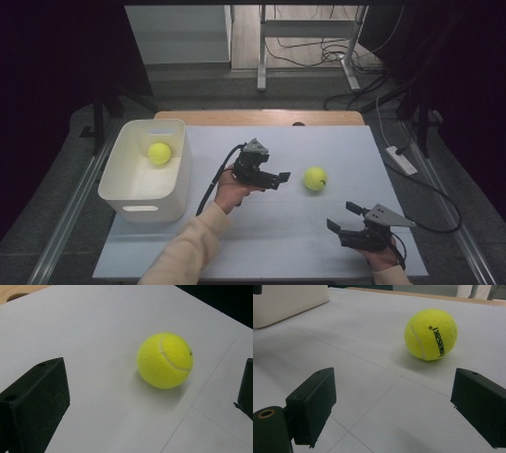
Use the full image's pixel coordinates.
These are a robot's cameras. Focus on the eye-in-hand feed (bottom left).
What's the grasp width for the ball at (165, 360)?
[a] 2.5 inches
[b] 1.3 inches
[a] 2.5 inches
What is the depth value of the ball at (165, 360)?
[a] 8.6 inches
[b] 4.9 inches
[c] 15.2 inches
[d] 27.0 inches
[a] 8.6 inches
